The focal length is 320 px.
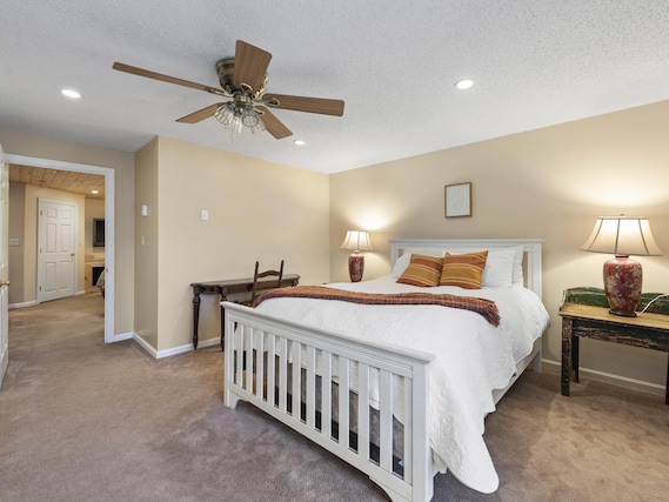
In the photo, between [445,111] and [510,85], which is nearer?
[510,85]

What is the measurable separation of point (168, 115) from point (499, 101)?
2.68 m

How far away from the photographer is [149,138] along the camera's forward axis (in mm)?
3333

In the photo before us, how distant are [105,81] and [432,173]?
10.1 feet

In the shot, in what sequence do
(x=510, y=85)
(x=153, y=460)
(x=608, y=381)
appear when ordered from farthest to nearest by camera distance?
(x=608, y=381), (x=510, y=85), (x=153, y=460)

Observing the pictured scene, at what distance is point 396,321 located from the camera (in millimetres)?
1568

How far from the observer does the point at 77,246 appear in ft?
23.0

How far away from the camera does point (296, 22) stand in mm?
1569

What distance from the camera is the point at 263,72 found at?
1.63 meters

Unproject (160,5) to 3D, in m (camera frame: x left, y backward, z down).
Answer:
(0.79, -1.48, -1.12)

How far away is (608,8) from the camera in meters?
1.42

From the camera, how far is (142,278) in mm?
3635

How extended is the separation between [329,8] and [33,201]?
711 cm

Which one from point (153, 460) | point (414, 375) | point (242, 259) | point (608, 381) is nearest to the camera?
point (414, 375)

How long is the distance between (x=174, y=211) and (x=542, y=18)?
3.31 meters

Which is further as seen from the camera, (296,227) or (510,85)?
(296,227)

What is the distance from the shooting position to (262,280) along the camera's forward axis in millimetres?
3905

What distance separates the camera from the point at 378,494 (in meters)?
1.45

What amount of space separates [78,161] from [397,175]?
363cm

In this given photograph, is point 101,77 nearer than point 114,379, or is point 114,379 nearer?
point 101,77

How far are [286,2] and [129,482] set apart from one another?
93.7 inches

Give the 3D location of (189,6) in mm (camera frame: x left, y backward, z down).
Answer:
(659, -1479, -1122)

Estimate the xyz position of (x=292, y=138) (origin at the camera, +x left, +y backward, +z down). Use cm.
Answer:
(43, -330, -117)
